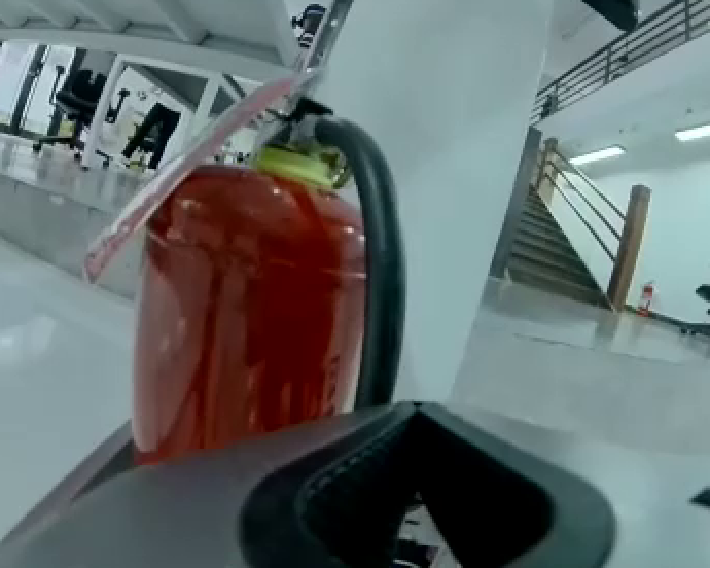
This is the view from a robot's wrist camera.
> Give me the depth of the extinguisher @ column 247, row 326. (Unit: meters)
0.129 meters.
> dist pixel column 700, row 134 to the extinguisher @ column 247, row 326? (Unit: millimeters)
4473 millimeters.
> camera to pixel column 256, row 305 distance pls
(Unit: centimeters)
12.8 centimeters.
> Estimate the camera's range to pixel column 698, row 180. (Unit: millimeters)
2109 millimeters.
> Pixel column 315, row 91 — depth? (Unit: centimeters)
26.1 centimeters.
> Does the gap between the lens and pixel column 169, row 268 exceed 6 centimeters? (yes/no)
Yes.
